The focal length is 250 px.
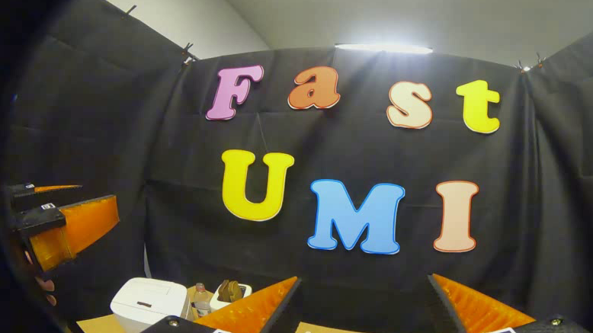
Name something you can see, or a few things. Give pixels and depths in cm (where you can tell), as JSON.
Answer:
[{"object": "white rice cooker", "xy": [148, 303]}, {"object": "chopstick holder", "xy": [228, 295], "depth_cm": 69.3}]

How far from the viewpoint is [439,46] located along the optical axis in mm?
2169

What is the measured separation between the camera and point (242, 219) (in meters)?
1.002

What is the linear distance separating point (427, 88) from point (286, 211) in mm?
833

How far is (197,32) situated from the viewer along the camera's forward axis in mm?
1990

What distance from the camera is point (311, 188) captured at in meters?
0.941

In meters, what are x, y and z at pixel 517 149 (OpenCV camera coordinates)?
(0.871, -0.094, 0.685)

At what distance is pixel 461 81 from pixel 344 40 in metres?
2.180

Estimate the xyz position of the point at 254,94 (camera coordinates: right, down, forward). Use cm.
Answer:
(-21.6, -38.0, 111.5)

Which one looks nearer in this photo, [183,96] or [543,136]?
[543,136]

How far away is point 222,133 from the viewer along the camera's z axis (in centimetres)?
110.7

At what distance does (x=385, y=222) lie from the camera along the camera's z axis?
32.84 inches

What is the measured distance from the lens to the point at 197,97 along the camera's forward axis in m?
1.212

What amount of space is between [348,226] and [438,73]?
86.3 cm

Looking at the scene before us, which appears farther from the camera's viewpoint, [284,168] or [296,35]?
[296,35]

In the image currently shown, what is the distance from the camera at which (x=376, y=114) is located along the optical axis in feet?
3.043

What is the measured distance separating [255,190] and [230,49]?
2268 millimetres
